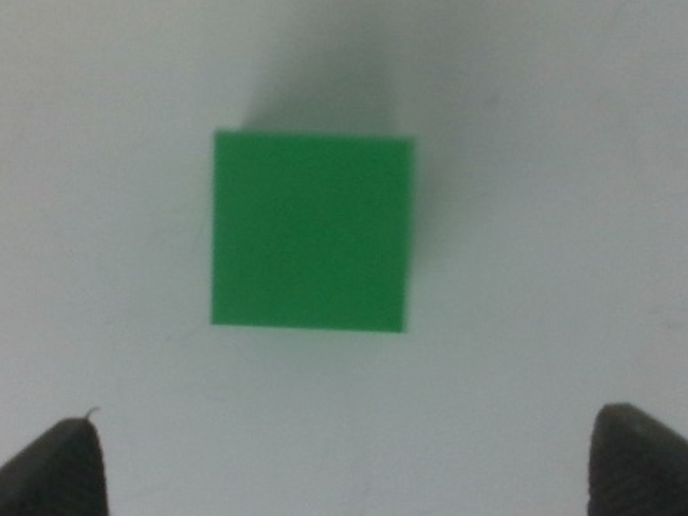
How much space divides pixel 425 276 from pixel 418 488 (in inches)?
2.75

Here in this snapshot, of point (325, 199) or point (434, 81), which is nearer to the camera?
point (325, 199)

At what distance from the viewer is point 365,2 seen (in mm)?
240

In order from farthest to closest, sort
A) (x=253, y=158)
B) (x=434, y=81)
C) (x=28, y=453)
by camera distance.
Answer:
(x=434, y=81)
(x=253, y=158)
(x=28, y=453)

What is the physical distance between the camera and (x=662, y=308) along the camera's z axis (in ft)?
0.835

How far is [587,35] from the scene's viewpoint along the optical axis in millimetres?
243

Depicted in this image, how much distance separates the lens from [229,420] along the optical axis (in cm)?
25.5

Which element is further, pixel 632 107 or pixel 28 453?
pixel 632 107

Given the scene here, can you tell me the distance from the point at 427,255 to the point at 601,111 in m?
0.068

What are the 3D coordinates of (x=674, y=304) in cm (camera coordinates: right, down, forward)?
(10.4, 1.5, 25.4)

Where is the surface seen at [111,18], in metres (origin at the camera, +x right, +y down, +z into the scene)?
(-0.069, -0.071, 0.237)

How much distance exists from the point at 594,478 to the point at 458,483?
14.8 cm

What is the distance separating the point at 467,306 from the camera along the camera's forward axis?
253mm

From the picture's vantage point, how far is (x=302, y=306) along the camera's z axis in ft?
0.654

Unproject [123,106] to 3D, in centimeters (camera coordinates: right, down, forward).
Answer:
(-6.7, -4.6, 24.0)

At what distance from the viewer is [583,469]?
26.0 centimetres

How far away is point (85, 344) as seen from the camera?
250 mm

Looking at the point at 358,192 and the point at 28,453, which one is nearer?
the point at 28,453

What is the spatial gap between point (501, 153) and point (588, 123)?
2.8 cm

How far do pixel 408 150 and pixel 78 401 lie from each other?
0.136 meters

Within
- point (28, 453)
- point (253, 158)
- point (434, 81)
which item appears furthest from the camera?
point (434, 81)

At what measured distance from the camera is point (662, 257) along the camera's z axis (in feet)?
0.828

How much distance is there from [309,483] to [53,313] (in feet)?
0.323
